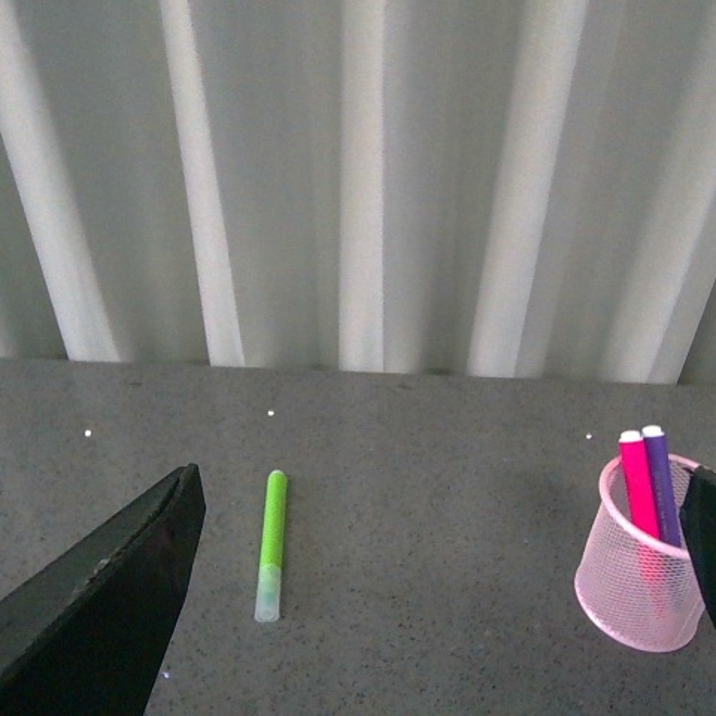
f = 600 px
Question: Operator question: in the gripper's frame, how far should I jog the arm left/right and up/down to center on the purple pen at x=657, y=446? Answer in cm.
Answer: Right: 15.7cm and down: 15.2cm.

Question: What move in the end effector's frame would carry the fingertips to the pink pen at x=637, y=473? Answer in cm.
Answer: Right: 14.4cm, down: 16.4cm and forward: 19.8cm.

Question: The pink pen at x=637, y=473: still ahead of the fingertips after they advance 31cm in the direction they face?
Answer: No.

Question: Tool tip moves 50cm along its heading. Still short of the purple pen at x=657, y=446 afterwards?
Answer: No.

